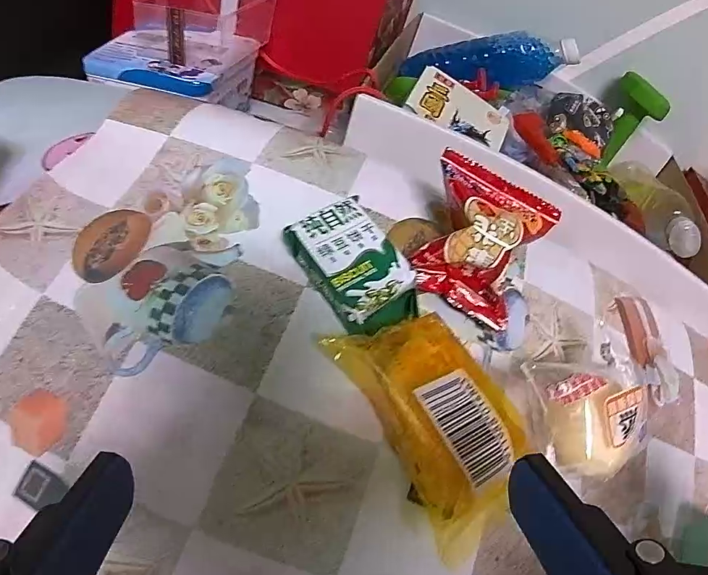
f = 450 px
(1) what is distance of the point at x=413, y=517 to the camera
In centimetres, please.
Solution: Around 17.9 centimetres.
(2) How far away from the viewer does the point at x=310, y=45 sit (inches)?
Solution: Around 15.3 inches.
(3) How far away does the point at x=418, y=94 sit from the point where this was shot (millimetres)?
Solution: Around 385 millimetres.
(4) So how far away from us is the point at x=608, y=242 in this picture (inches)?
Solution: Around 12.5 inches.
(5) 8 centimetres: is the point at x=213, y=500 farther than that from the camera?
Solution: Yes.
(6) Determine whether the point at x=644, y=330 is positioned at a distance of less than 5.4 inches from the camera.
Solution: No.
